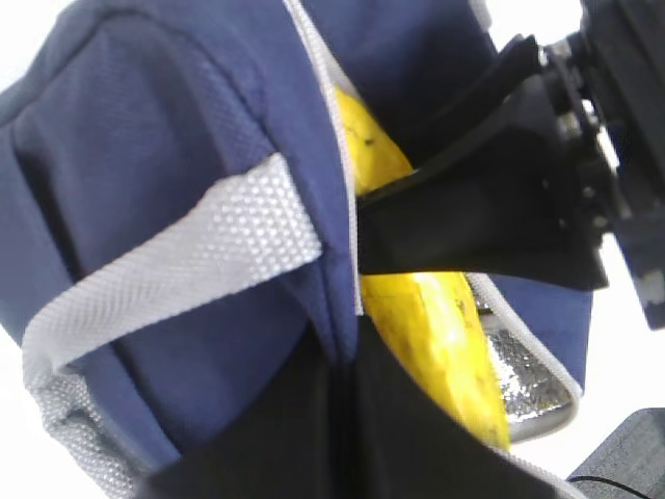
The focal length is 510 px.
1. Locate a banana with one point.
(435,332)
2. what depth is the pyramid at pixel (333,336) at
I'd need a view that shows the pyramid, and this one doesn't.
